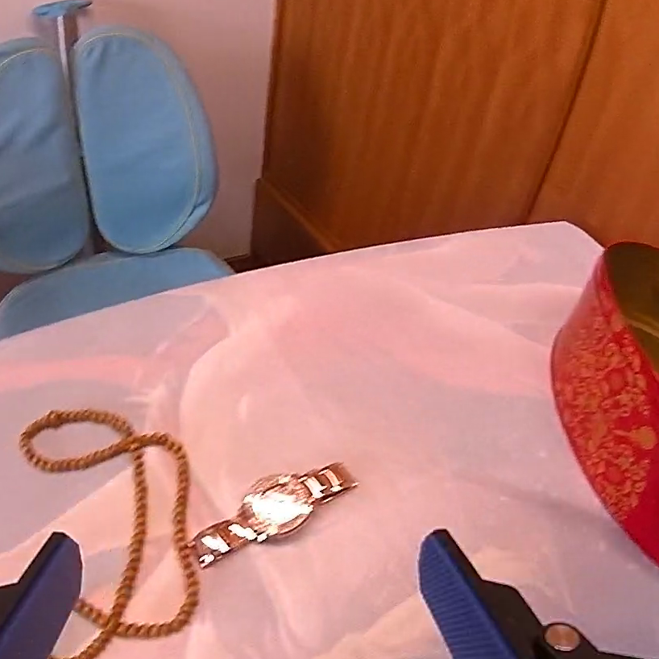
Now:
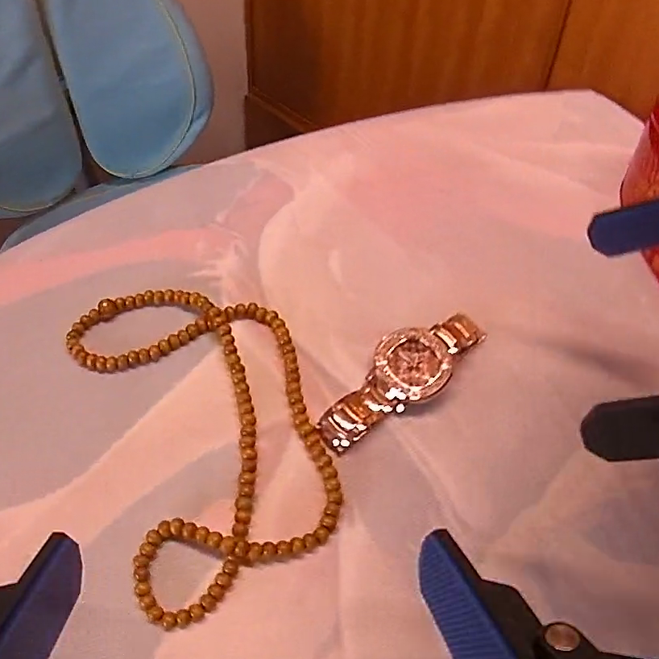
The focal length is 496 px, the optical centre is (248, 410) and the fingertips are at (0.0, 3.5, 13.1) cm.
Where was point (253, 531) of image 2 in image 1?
[127, 613]
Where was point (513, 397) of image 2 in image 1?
[368, 540]
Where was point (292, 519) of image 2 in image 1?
[157, 609]
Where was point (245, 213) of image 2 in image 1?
[182, 347]
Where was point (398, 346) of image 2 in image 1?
[269, 487]
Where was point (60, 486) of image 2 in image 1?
out of view
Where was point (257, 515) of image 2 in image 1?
[132, 602]
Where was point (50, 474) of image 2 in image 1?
out of view
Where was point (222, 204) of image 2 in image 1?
[166, 335]
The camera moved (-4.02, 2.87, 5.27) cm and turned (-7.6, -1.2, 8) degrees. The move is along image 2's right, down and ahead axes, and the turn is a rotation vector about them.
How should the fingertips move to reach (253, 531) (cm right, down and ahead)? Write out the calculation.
In image 1: (127, 613)
Lens distortion: too large to triangulate
Estimated depth ~ 16.3 cm
Right of the camera = (x - centre x) * depth / focal length = (253 - 248) * 16.3 / 496 = 0.2 cm
Down from the camera = (y - centre y) * depth / focal length = (531 - 410) * 16.3 / 496 = 4.0 cm
Offset = (right, down, depth) - fingertips = (0.2, 4.0, 16.3) - (0.0, 3.5, 13.1) = (0.2, 0.5, 3.2) cm
Is that point where the fingertips would close? no
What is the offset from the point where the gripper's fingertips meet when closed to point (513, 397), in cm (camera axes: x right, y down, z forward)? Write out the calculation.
In image 1: (368, 540)
Lens distortion: too large to triangulate
Estimated depth ~ 18.5 cm
Right of the camera ~ 11.0 cm
Down from the camera ~ -0.5 cm
Offset = (right, down, depth) - fingertips = (11.0, -0.5, 18.5) - (0.0, 3.5, 13.1) = (11.0, -4.0, 5.4) cm
Is that point where the fingertips would close? no
